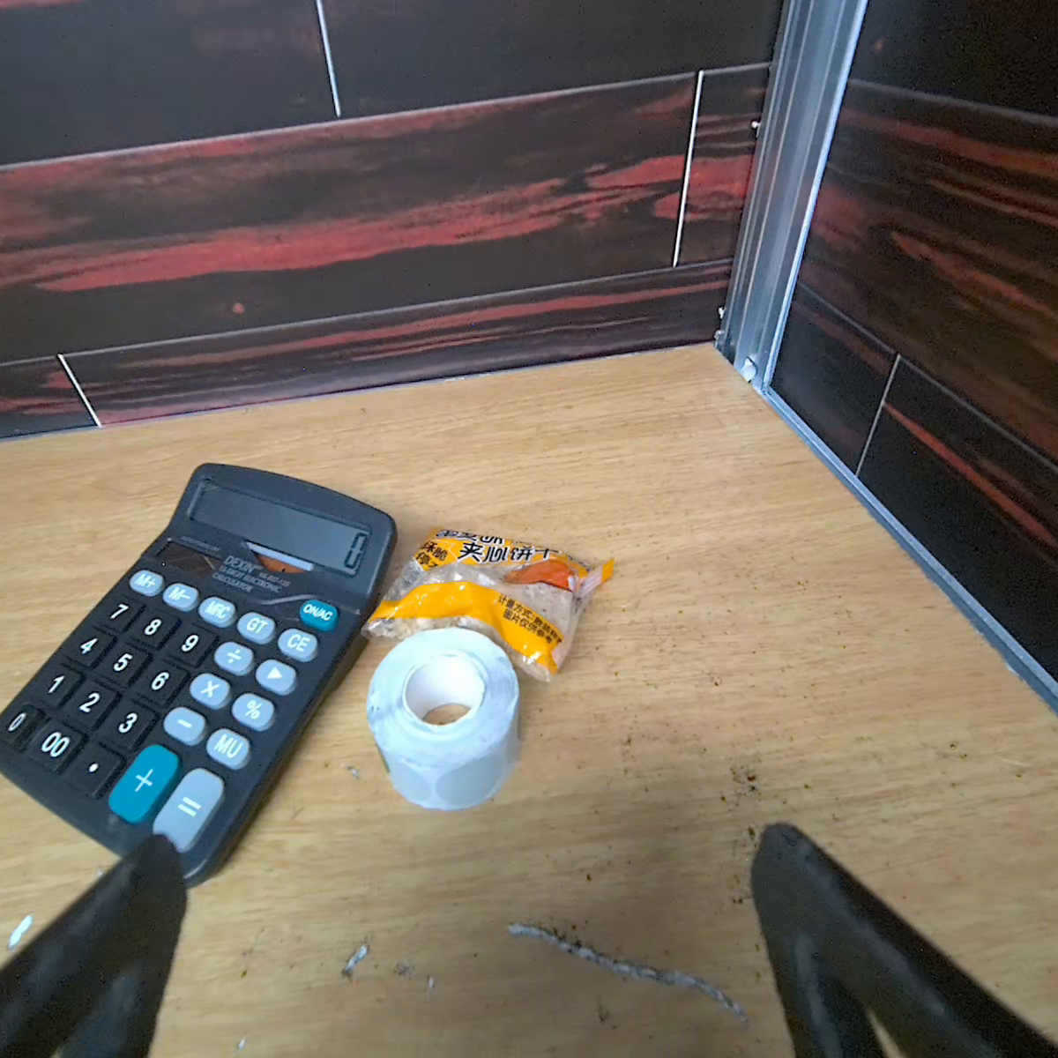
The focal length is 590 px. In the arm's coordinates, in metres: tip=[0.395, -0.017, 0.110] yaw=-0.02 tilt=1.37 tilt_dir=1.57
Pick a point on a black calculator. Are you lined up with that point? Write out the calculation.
Black calculator: at (147, 736)
Spot straight below the gripper: (491, 1044)
Error right in the picture ~ -0.120 m
Error up in the picture ~ 0.083 m
Picture right, in the arm's axes = (cos(yaw), sin(yaw)) = (cos(-0.02), sin(-0.02)) = (1.000, -0.020)
Picture up, in the arm's axes = (-sin(yaw), cos(yaw)) = (0.020, 1.000)
Move = error right * picture right + error up * picture up = -0.120 * (1.000, -0.020) + 0.083 * (0.020, 1.000) = (-0.118, 0.085) m
Goal = tip + move = (0.395, -0.017) + (-0.118, 0.085) = (0.277, 0.068) m
Distance to move = sqrt((-0.118)**2 + 0.085**2) = 0.145 m
Lined up (within 0.02 m)? 0.145 >= 0.02, so no
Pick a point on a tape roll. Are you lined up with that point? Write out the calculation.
Tape roll: at (447, 674)
Spot straight below the gripper: (491, 1044)
Error right in the picture ~ -0.010 m
Error up in the picture ~ 0.095 m
Picture right, in the arm's axes = (cos(yaw), sin(yaw)) = (cos(-0.02), sin(-0.02)) = (1.000, -0.020)
Picture up, in the arm's axes = (-sin(yaw), cos(yaw)) = (0.020, 1.000)
Move = error right * picture right + error up * picture up = -0.010 * (1.000, -0.020) + 0.095 * (0.020, 1.000) = (-0.008, 0.095) m
Goal = tip + move = (0.395, -0.017) + (-0.008, 0.095) = (0.387, 0.078) m
Distance to move = sqrt((-0.008)**2 + 0.095**2) = 0.095 m
Lined up (within 0.02 m)? 0.095 >= 0.02, so no
